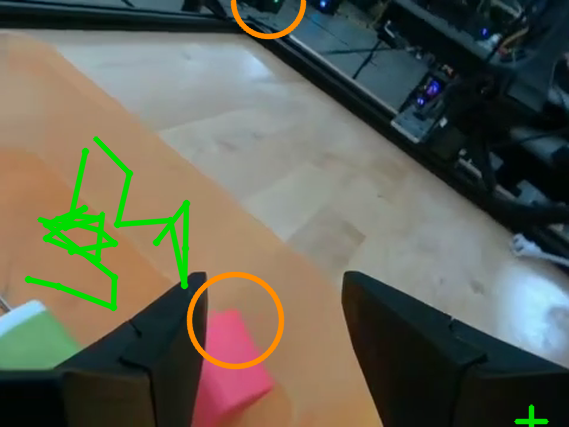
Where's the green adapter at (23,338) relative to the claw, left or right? left
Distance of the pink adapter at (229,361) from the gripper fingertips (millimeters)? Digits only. 68
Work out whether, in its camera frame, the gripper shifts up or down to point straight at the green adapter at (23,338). down
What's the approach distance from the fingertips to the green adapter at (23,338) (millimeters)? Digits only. 16
